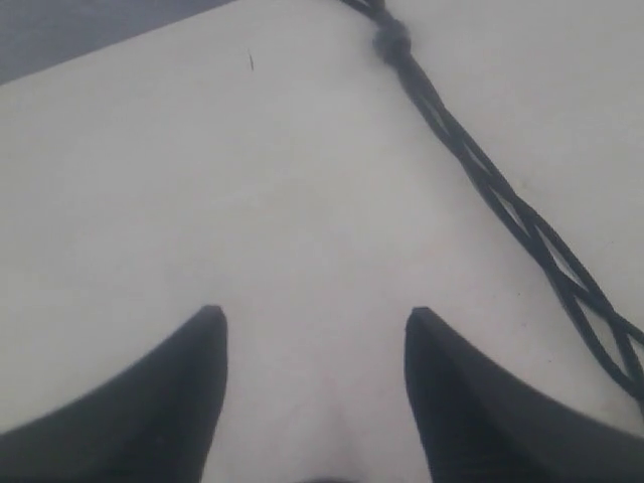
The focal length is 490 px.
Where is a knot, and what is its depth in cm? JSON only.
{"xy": [392, 42], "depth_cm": 40.8}
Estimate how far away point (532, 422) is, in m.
0.069
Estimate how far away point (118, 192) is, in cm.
38.8
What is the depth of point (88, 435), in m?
0.062
